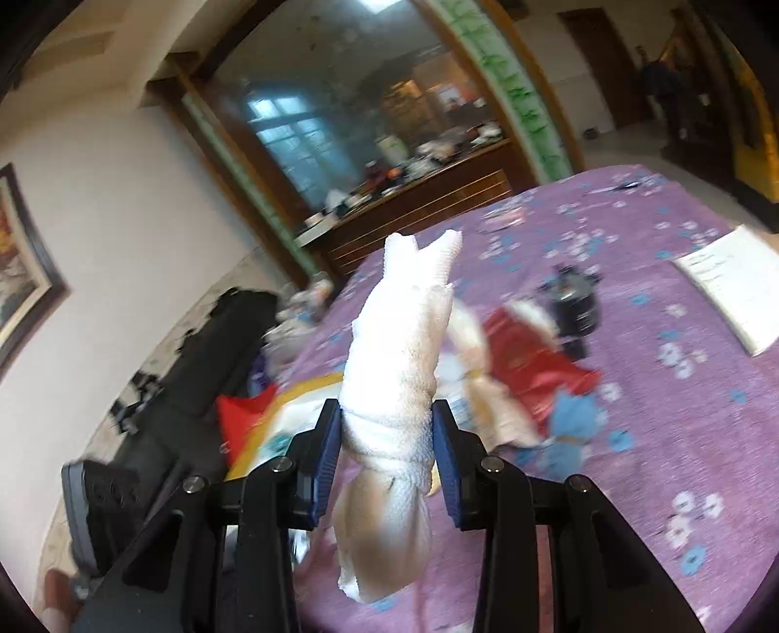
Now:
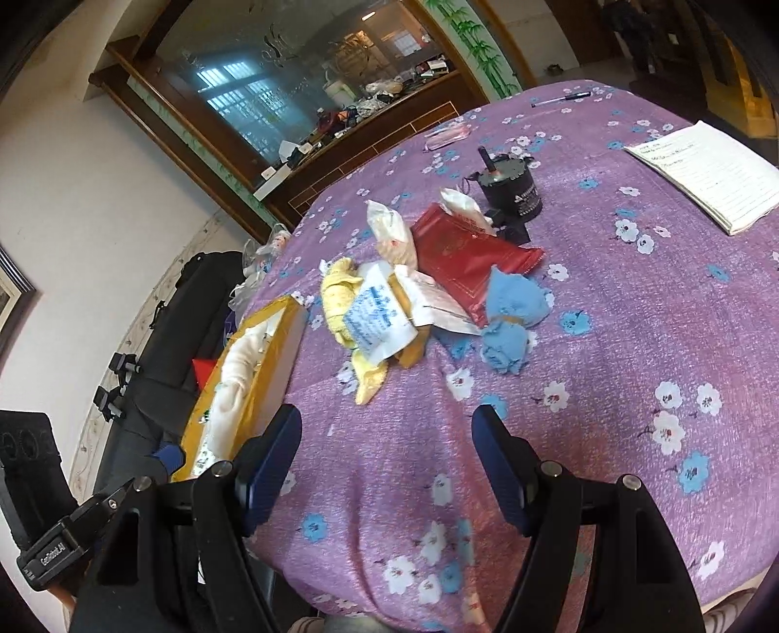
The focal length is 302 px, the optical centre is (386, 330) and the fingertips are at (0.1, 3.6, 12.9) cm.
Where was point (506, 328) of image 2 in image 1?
[568, 448]
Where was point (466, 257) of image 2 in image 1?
[533, 372]
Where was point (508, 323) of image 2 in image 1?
[570, 444]
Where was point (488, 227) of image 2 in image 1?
[551, 340]
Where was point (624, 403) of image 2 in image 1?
[649, 509]
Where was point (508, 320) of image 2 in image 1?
[570, 441]
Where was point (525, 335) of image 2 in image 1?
[582, 454]
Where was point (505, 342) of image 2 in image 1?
[566, 460]
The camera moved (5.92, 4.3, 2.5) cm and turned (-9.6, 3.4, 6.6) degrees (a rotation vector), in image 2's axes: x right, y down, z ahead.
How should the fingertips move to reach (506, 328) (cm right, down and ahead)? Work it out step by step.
Same point in image 1: (568, 448)
Lens distortion: too large to triangulate
Depth by eye ≈ 18.1 cm
Right of the camera ≈ 7.7 cm
Down from the camera ≈ -0.1 cm
Offset = (right, down, depth) - fingertips = (7.7, -0.1, 18.1) - (0.1, 3.6, 12.9) = (7.6, -3.7, 5.2) cm
Between the fingers? no
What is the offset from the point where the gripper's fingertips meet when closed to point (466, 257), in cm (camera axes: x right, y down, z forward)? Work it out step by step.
Same point in image 1: (533, 372)
Lens distortion: too large to triangulate
Depth by eye ≈ 25.4 cm
Right of the camera ≈ 7.1 cm
Down from the camera ≈ -6.4 cm
Offset = (right, down, depth) - fingertips = (7.1, -6.4, 25.4) - (0.1, 3.6, 12.9) = (7.0, -10.0, 12.5) cm
Between the fingers? no
